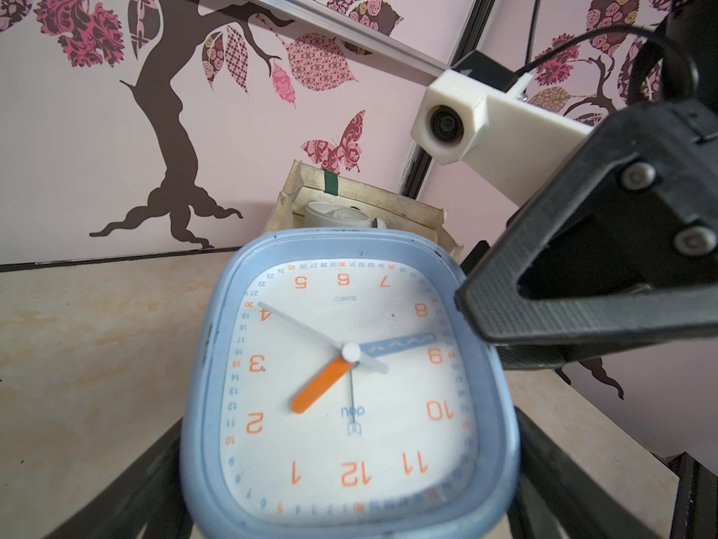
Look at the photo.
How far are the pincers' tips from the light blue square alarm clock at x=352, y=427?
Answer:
The fingertips are 0.01 meters from the light blue square alarm clock at x=352, y=427.
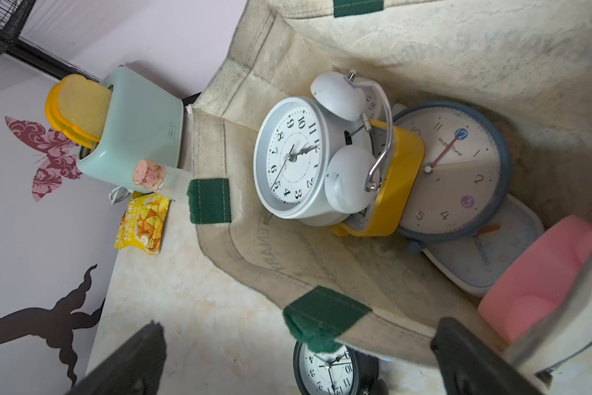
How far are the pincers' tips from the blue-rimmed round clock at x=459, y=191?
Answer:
The fingertips are 0.22 meters from the blue-rimmed round clock at x=459, y=191.
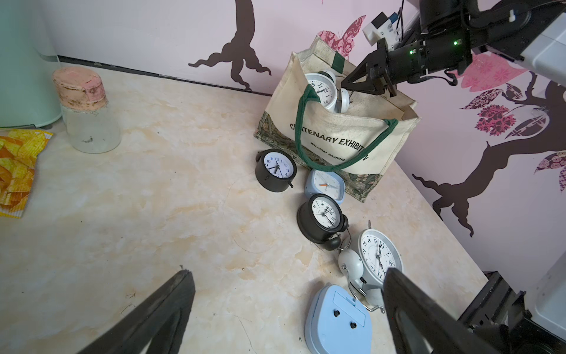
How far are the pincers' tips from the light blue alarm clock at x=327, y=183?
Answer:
The fingertips are 0.39 meters from the light blue alarm clock at x=327, y=183.
